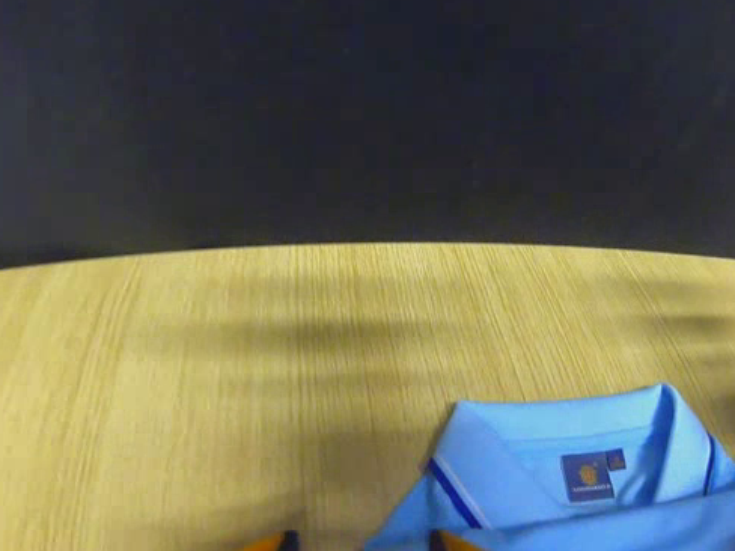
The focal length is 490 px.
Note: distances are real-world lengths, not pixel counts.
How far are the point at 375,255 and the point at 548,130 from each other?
0.520 feet

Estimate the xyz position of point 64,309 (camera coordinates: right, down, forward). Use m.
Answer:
(-0.223, 0.018, 0.305)

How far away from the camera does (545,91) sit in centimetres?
27.0

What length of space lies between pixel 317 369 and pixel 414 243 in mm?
142

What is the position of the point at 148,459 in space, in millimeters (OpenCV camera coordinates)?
(-117, 106, 217)

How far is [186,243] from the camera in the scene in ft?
1.064

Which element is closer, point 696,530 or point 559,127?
point 696,530

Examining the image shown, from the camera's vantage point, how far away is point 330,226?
33.4 cm

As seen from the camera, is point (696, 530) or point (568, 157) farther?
point (568, 157)

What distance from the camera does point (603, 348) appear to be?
0.291m

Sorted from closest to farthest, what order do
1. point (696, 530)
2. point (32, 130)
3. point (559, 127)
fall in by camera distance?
point (696, 530)
point (32, 130)
point (559, 127)

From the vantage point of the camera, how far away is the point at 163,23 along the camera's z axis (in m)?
0.202

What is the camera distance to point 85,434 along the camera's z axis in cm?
22.6

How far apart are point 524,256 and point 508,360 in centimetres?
11.5

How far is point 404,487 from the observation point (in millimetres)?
213

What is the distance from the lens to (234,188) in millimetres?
295

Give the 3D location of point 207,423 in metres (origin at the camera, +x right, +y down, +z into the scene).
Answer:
(-0.088, 0.088, 0.238)

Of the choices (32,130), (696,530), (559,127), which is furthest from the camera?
(559,127)

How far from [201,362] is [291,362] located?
56mm

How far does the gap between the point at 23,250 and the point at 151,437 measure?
0.676 feet

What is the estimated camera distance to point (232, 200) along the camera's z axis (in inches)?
11.91

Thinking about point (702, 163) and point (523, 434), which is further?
point (702, 163)

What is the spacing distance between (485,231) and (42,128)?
0.314m
